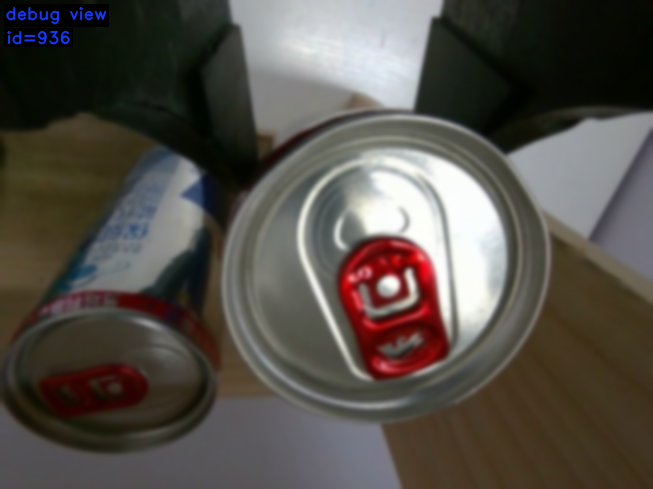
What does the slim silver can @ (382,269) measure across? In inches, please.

I'd put it at 2.8 inches.

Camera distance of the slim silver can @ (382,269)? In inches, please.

Somewhere near 3.4 inches.

